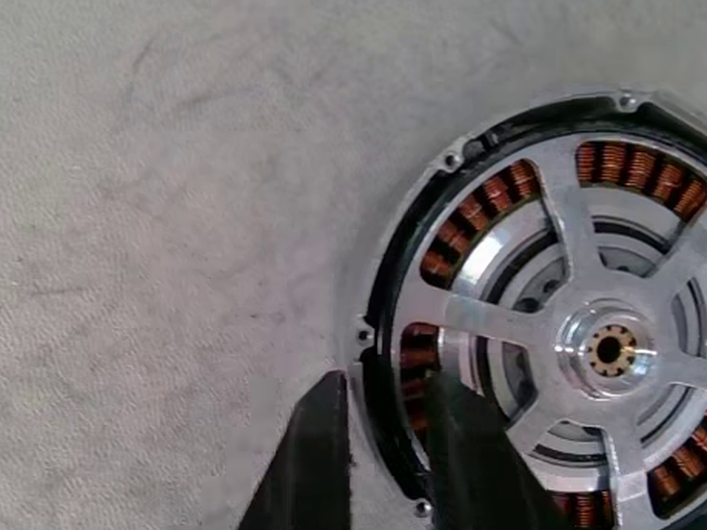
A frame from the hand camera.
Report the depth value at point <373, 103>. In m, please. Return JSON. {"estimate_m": 0.139}
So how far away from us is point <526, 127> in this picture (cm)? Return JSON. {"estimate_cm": 12.3}
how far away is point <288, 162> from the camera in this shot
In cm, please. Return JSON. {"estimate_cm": 13.3}
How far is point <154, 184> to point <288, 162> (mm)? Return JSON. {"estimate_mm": 29}
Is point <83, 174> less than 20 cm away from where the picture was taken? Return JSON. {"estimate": true}
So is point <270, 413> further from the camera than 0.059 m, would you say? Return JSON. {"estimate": true}
